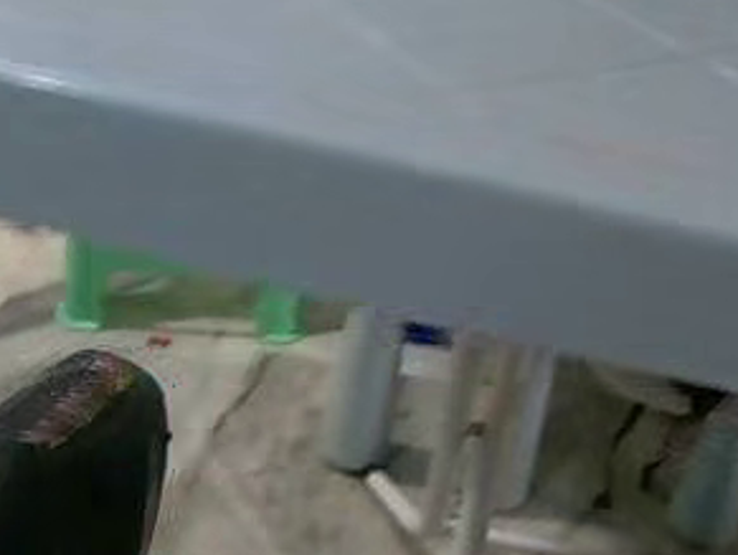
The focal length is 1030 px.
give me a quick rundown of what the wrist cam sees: A smooth grey surface, likely a tabletop, fills the upper part of the blurry frame. Below its edge there are green legs, some pale grey and whitish legs or poles, and a light, dirty-looking floor. A dark rounded object with a scuffed top sticks in at the lower left.
What is the depth value of the grey table at column 442, row 95? Use a full sentence. The grey table at column 442, row 95 is at a depth of 29.0 centimetres.
Which is nearer in depth, the spot at column 607, row 69 or the spot at column 252, row 503? Use a full sentence. Measured from the camera, the closer of the spot at column 607, row 69 and the spot at column 252, row 503 is the spot at column 607, row 69.
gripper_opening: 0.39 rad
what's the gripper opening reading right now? The gripper opening reads 0.39 rad.
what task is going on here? Can't tell, no manipulation is visible.
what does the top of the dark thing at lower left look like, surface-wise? It has a rough, speckled patch with reddish and yellowish tints.
Which is closer to the camera if you compare the spot at column 703, row 467 and the spot at column 716, row 3? Use a full sentence. Measured from the camera, the closer of the spot at column 703, row 467 and the spot at column 716, row 3 is the spot at column 716, row 3.
